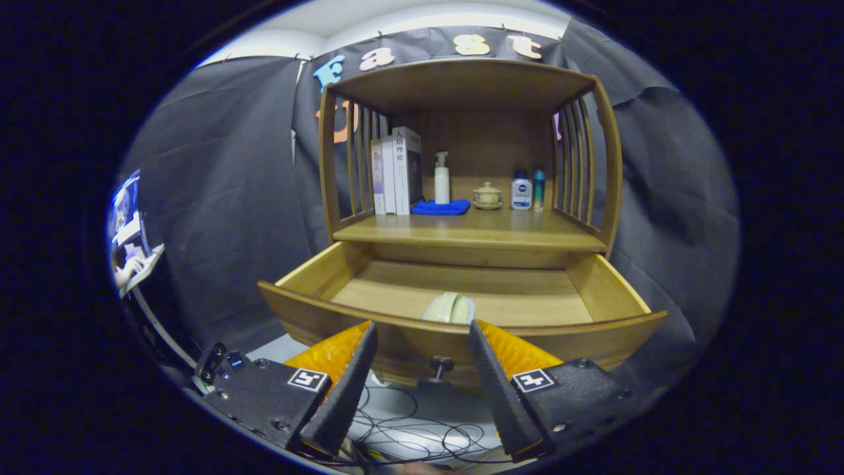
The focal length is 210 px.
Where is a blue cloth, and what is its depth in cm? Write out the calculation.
Pixel: (426, 206)
Opposite edges: (413, 207), (469, 207)
Span in pixels = 469 - 413 = 56 px
Real span ~ 14.8 cm
Depth = focal length * real span / span in pixels = 210 * 14.8 / 56 = 55.5 cm
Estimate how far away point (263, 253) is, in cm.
89.0
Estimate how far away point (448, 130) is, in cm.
59.0
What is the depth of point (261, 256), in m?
0.88
